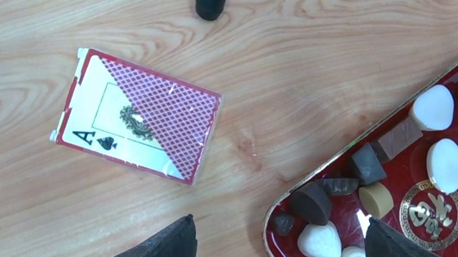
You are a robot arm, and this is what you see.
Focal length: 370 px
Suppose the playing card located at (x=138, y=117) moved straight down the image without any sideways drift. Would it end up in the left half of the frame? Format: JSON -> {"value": "yes"}
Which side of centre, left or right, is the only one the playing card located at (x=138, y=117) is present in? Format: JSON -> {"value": "left"}
